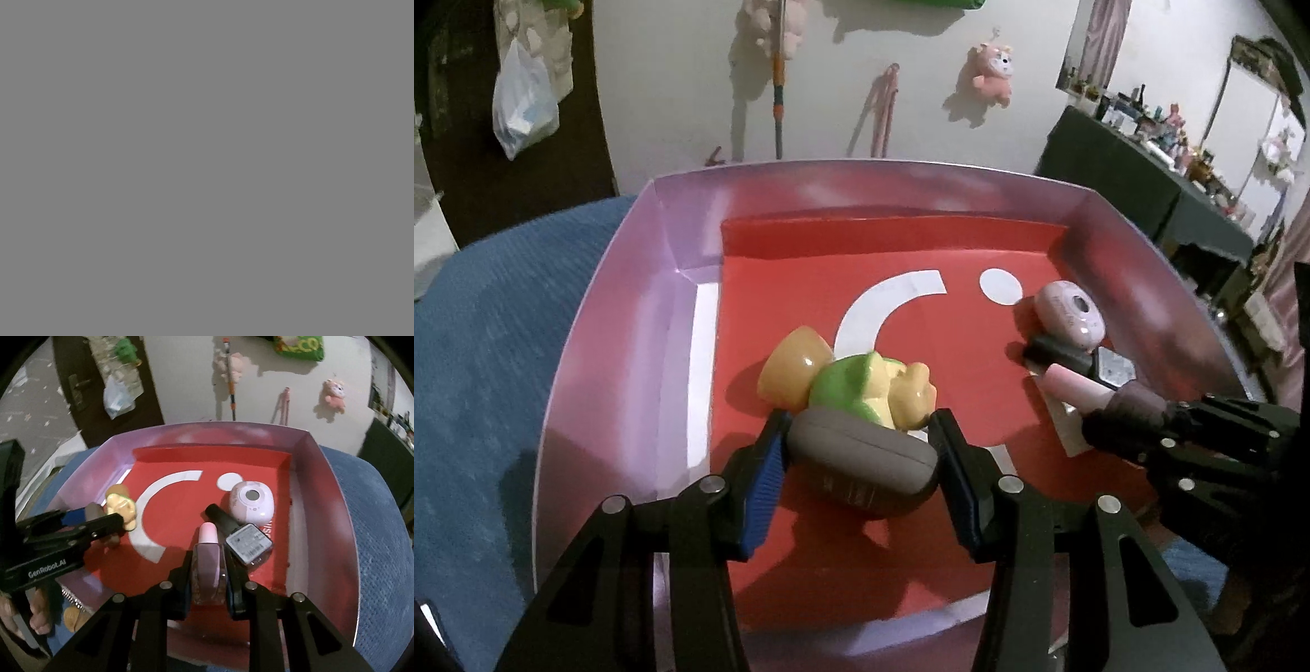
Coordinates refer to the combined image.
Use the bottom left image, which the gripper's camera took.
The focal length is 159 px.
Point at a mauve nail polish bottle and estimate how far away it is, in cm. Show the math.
Location: (207, 564)
Edges: (191, 563), (224, 563)
Apparent size = 224 - 191 = 33 px
True size ≈ 2.1 cm
Distance = focal length · true size / apparent size = 159 · 2.1 / 33 = 10.1 cm
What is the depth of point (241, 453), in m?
0.198
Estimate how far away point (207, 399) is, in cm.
102.0
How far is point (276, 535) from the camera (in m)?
0.147
